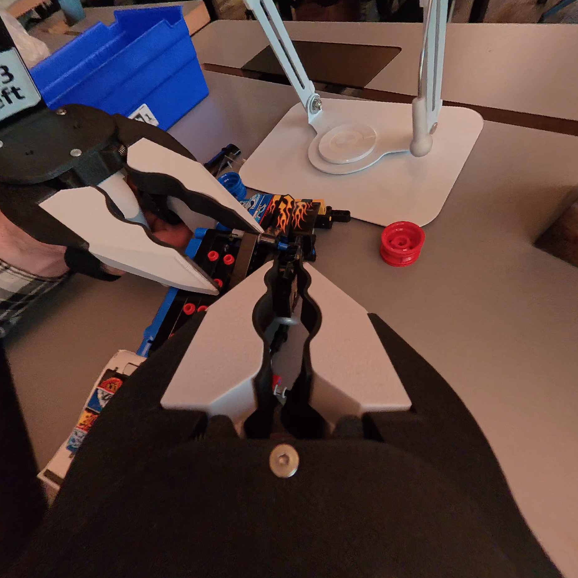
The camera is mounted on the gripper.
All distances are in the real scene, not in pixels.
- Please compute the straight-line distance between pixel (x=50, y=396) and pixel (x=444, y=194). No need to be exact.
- 0.40 m.
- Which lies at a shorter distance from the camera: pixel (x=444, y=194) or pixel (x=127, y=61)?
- Pixel (x=444, y=194).
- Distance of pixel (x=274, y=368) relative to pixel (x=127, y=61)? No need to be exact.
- 0.43 m.
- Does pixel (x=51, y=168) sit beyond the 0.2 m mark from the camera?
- No.
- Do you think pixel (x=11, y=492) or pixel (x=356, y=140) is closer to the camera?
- Pixel (x=11, y=492).
